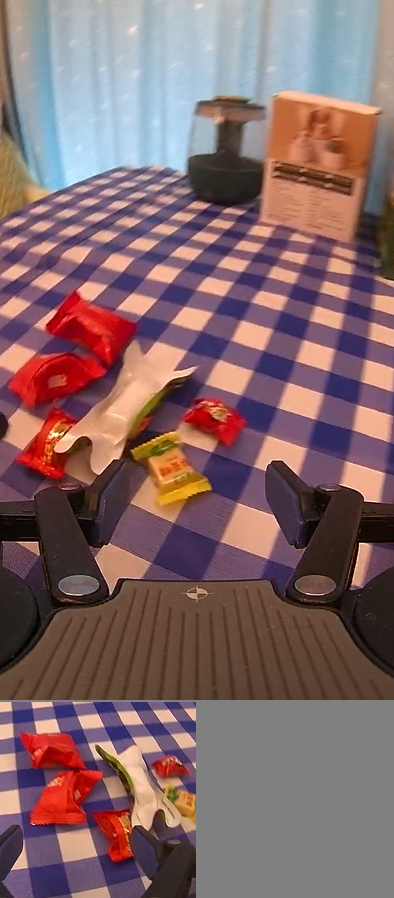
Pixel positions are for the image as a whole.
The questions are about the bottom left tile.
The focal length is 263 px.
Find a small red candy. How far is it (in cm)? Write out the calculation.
Location: (168, 765)
Opposite edges: (163, 756), (174, 777)
Size in the image = sqrt((174 - 163)^2 + (777 - 756)^2) = 24 px
True size: about 2.6 cm
Depth = focal length * true size / size in the image = 263 * 2.6 / 24 = 28.5 cm
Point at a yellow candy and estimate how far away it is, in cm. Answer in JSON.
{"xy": [188, 804], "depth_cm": 23.3}
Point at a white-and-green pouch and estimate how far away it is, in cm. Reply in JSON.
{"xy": [137, 779], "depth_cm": 23.9}
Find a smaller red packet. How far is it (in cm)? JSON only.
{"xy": [115, 833], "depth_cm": 20.2}
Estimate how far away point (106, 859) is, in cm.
20.3
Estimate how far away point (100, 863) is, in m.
0.201
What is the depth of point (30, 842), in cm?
21.1
